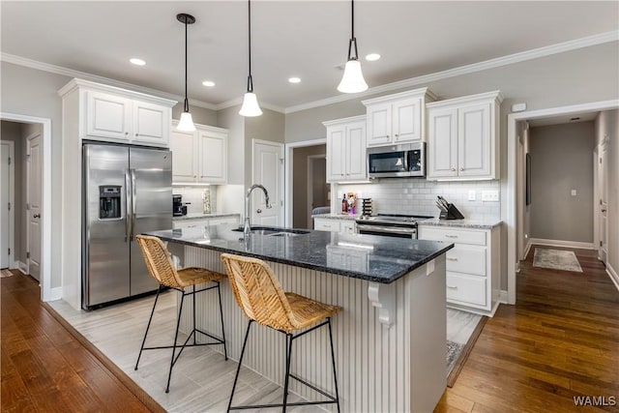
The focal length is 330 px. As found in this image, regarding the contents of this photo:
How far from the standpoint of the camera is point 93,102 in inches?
141

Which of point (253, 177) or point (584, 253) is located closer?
point (253, 177)

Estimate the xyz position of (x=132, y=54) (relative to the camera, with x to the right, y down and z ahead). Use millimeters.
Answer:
(-1889, -1617, 3533)

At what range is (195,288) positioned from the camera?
112 inches

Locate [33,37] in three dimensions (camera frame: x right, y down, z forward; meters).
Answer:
(-2.60, -1.60, 3.13)

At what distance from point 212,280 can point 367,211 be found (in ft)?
9.05

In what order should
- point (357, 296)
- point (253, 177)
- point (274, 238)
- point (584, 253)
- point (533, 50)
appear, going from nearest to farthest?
point (357, 296) < point (274, 238) < point (533, 50) < point (253, 177) < point (584, 253)

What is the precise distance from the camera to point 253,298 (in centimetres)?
162

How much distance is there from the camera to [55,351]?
8.77 feet

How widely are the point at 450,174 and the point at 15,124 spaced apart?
21.1 ft

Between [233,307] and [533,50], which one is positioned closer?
[233,307]

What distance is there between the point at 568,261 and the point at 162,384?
648 cm

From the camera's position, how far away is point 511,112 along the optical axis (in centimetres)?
366

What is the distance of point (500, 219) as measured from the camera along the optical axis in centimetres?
373

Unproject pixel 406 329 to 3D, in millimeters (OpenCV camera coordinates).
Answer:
(468, 592, 1600)

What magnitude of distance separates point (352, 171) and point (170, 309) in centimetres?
281

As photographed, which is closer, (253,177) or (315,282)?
(315,282)

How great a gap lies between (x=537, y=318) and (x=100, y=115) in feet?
16.4

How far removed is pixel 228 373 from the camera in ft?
7.71

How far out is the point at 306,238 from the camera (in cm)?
239

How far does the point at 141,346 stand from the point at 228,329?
672mm

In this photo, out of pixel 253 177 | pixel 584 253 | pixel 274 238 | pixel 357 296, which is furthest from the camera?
pixel 584 253

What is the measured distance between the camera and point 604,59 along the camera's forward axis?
320 cm
